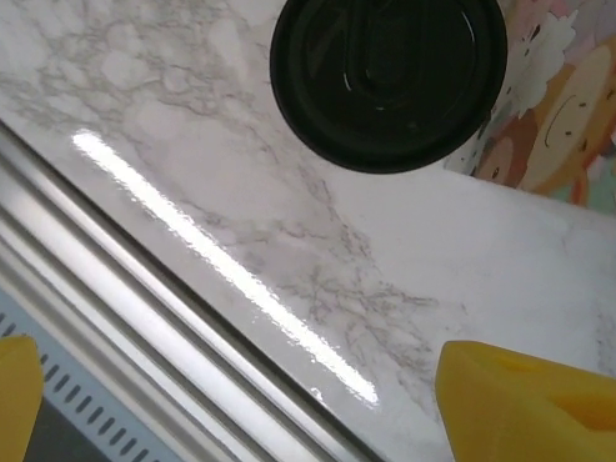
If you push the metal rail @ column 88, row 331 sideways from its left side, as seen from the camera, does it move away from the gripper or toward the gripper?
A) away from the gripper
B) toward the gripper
B)
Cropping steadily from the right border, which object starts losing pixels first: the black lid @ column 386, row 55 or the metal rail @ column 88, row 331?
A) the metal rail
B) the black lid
B)
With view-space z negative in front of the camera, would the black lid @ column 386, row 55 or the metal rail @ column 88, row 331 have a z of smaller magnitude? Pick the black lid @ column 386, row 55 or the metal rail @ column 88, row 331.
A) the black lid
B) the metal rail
A)
